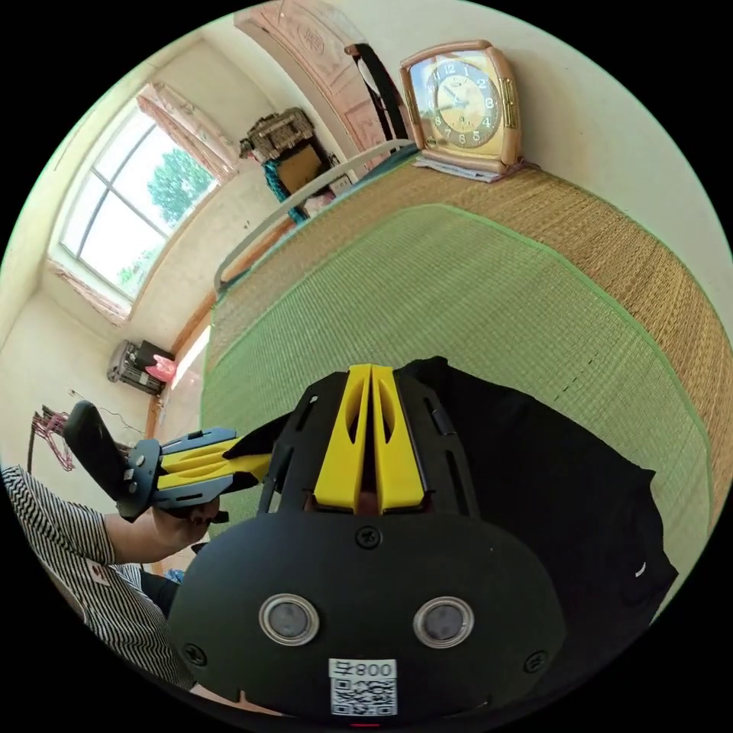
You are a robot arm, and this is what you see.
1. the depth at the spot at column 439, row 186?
about 34.4 centimeters
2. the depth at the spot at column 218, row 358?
about 43.0 centimeters
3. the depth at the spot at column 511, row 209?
about 24.0 centimeters
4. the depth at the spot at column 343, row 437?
about 7.6 centimeters
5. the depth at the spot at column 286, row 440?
about 7.4 centimeters
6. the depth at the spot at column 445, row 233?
about 27.9 centimeters
